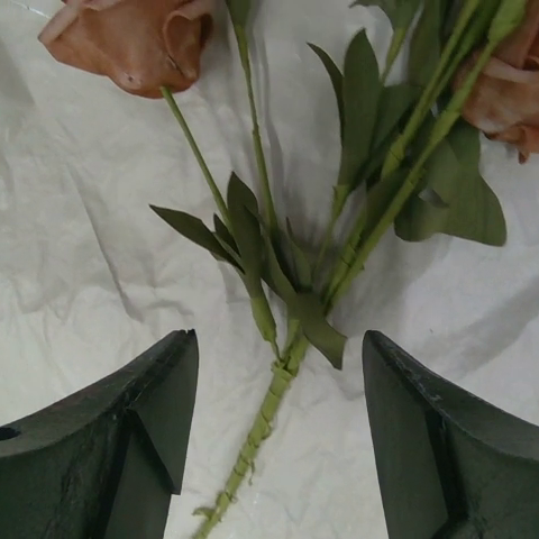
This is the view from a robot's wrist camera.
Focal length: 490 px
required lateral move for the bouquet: Right.
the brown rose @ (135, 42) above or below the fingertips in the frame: Above.
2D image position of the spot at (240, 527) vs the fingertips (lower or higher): Lower.
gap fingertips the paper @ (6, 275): 12.5 centimeters.
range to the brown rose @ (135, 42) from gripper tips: 9.3 centimeters.
